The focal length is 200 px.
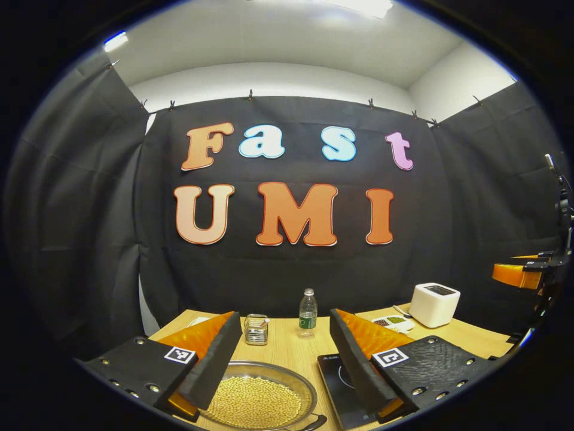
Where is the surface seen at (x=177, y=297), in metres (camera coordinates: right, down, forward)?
(-0.609, 0.518, 0.850)

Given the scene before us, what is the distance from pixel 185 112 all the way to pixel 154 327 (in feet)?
4.599

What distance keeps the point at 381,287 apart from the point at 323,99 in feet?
4.003

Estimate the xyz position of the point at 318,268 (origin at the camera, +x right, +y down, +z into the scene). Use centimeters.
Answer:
(14.6, 27.8, 84.6)

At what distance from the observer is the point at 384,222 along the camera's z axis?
2.792 feet

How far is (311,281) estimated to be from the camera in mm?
842

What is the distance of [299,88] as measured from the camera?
3.302 ft

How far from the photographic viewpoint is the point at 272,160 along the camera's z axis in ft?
2.830

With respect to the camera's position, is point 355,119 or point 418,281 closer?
point 418,281

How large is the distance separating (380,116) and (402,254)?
89.1 centimetres

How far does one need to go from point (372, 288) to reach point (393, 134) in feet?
3.120

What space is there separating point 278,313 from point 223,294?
0.290 m

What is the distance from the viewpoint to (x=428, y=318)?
45.0 cm

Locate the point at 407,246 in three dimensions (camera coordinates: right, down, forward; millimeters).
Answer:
(603, 172, 810)

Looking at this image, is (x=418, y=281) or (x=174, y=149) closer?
(x=418, y=281)

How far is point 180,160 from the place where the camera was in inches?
33.70

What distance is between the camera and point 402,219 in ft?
2.731

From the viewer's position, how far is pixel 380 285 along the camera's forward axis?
829 millimetres

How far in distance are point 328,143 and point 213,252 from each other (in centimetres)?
81.9

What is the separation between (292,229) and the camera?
84.9 centimetres
